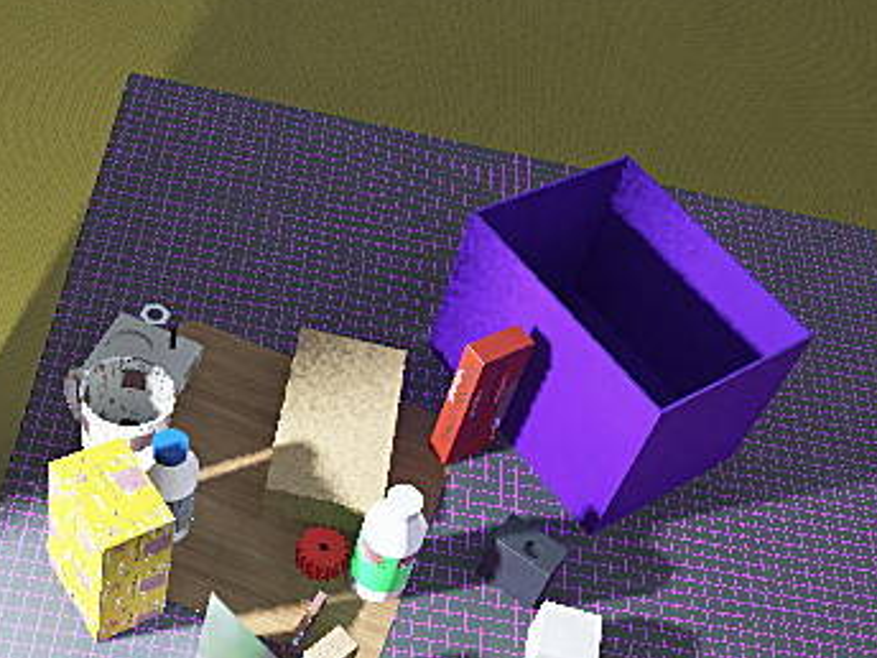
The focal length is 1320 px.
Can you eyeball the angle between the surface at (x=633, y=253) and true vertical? 0°
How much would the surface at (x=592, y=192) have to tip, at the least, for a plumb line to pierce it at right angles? 90°
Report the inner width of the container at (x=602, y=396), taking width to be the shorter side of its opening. 7.9 inches
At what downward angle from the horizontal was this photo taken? 45°
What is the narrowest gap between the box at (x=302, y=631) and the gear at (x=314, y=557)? 0.9 inches
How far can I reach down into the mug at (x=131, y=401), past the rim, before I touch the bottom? 3.7 inches
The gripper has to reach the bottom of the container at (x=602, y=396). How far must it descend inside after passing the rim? 7.4 inches
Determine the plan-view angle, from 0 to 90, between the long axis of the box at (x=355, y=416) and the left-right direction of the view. 84°
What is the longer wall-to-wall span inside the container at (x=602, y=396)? 10.3 inches
